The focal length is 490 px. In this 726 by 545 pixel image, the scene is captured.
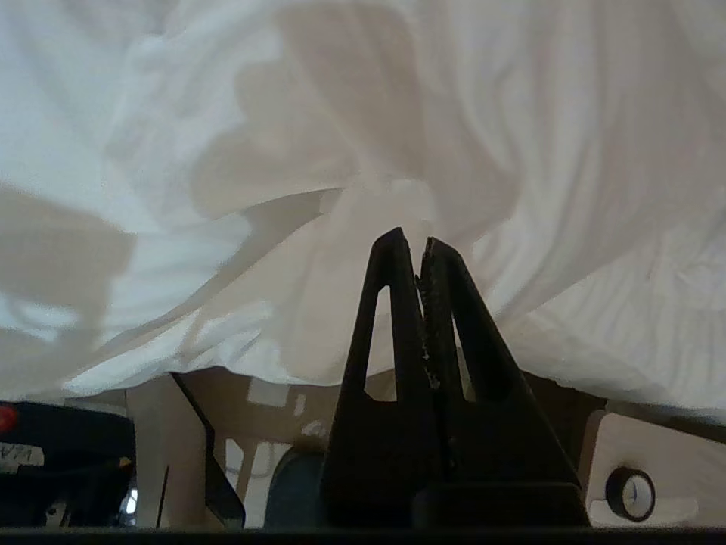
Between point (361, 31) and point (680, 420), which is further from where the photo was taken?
point (680, 420)

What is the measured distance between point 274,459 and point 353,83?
2.463 feet

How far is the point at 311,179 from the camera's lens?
32.2 centimetres

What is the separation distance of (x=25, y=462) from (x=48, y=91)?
0.49 m

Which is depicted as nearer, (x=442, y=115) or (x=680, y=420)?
(x=442, y=115)

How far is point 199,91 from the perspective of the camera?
297 millimetres

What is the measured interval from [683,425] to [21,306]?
0.71 meters

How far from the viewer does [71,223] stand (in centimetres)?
30.8

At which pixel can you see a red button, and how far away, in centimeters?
[2,418], 56.5 centimeters

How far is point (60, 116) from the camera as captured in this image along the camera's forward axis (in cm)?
28.0

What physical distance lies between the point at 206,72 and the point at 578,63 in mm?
293

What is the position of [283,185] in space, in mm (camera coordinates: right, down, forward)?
(-52, -56, 320)

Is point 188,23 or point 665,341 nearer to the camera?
point 188,23

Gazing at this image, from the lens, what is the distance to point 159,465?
1.952ft

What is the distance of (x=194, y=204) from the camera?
310mm

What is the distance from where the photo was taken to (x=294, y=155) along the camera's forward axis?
1.045 feet

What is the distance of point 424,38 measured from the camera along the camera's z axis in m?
0.34

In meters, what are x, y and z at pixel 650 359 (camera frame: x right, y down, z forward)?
(0.303, 0.092, 0.498)
